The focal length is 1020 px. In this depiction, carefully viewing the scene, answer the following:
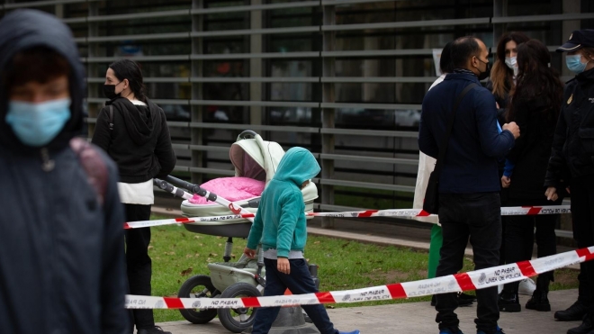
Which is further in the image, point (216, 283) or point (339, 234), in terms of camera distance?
point (339, 234)

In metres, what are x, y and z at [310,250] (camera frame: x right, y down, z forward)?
(0.15, 0.98, 11.92)

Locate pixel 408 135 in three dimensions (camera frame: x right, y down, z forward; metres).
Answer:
(1.37, -0.39, 12.63)

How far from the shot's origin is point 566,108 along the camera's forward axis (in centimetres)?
753

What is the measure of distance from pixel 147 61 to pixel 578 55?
1123cm

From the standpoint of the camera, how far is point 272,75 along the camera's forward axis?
619 inches

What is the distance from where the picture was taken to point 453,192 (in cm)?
691

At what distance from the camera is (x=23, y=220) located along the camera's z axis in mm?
2712

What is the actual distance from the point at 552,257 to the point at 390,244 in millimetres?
4885

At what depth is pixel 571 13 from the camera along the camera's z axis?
36.0 feet

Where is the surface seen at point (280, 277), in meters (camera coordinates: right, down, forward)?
(-0.11, 0.74, 6.77)

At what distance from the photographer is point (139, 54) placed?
58.4 ft

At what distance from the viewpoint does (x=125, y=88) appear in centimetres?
720

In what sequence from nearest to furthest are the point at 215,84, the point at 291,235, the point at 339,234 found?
the point at 291,235
the point at 339,234
the point at 215,84

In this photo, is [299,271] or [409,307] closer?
[299,271]

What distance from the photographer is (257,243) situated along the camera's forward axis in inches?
281

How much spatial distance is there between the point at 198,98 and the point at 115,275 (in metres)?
13.3

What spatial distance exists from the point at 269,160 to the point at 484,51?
1850mm

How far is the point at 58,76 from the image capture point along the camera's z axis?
2773 mm

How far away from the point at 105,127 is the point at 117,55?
36.9ft

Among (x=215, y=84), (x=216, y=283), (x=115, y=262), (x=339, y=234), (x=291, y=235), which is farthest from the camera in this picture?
(x=215, y=84)

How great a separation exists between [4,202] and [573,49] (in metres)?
5.51

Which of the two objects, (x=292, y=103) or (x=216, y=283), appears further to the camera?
(x=292, y=103)
